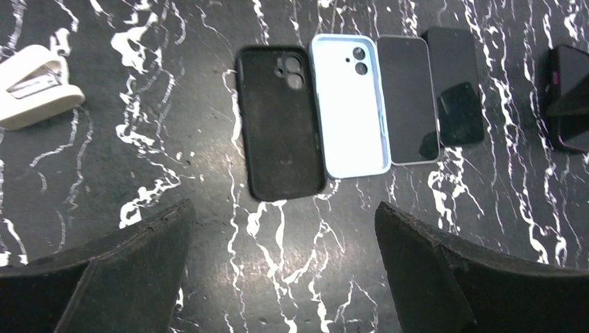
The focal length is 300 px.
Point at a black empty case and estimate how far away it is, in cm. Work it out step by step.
Location: (281, 125)
Edge pixels: (270, 45), (289, 198)
Apparent size = √((289 − 270)² + (198 − 45)²) = 154 px
Real size ≈ 15.2 cm
Depth = focal length × real size / apparent size = 300 × 15.2 / 154 = 29.6 cm
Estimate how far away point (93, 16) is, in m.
0.26
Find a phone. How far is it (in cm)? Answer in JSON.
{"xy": [570, 97], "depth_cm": 38.4}
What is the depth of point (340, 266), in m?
0.30
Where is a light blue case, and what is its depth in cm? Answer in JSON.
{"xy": [351, 104], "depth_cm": 31.9}
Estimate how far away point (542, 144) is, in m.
0.41
